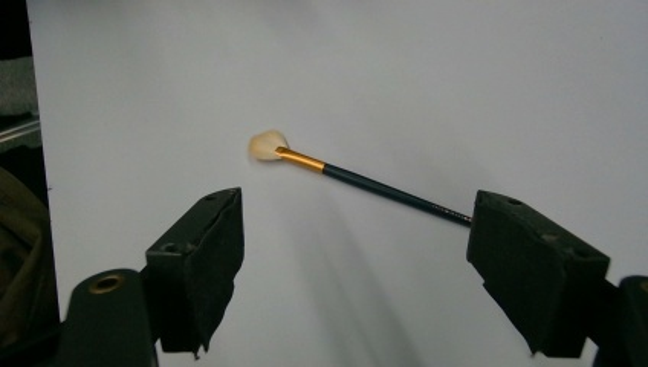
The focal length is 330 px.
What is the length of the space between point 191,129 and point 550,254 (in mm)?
228

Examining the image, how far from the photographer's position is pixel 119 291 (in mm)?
63

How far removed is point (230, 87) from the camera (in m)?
0.256

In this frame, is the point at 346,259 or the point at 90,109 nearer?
the point at 346,259

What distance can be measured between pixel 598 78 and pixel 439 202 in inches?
6.25

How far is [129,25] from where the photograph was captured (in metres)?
0.302

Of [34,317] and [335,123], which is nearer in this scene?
[335,123]

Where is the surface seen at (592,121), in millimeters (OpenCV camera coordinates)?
(180, -42, 219)

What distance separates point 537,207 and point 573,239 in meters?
0.144

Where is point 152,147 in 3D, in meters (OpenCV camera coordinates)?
(-0.121, -0.026, 0.234)

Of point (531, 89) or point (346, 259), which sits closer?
point (346, 259)

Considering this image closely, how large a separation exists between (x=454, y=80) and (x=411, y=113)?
0.046 m

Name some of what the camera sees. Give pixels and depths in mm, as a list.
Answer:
- brush (359,179): 204 mm

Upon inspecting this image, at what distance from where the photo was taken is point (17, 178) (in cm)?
33.8

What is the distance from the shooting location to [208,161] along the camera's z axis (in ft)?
0.738

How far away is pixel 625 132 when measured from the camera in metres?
0.214

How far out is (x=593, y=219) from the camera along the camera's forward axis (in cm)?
18.8

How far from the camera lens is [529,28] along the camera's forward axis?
0.872 feet
